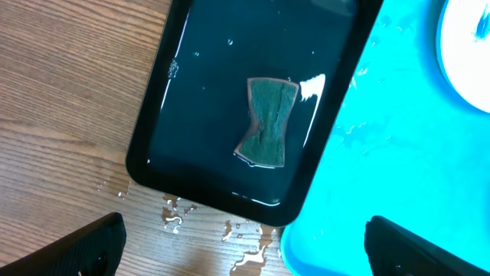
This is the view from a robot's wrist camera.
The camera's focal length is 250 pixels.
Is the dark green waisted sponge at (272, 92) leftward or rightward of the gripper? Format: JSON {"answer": "right"}
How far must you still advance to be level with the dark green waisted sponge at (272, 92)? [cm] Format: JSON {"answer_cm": 17.6}
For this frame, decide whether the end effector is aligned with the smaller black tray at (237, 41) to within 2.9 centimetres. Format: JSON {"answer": false}
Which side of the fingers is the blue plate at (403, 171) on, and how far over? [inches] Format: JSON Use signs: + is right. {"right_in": 7.4}
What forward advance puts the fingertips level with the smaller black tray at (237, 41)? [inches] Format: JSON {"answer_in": 8.5}
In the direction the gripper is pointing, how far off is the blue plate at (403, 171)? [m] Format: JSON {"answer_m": 0.177}
